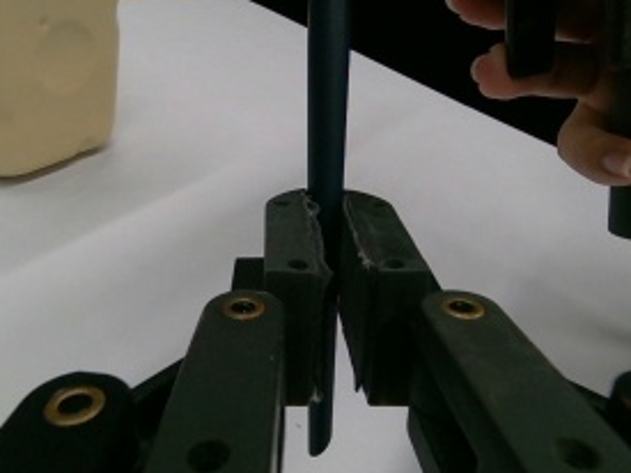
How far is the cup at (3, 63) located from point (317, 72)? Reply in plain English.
Best guess: 0.175 m.
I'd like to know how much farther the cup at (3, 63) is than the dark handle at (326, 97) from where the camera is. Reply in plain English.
The cup at (3, 63) sits 0.110 m further back.
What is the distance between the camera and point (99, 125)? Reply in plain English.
About 0.263 m.
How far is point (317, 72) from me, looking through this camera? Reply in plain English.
I'd estimate 0.087 m.
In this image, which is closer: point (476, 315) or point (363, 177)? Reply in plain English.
That would be point (476, 315).
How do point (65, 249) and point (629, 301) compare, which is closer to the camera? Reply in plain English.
It looks like point (65, 249) is nearer.
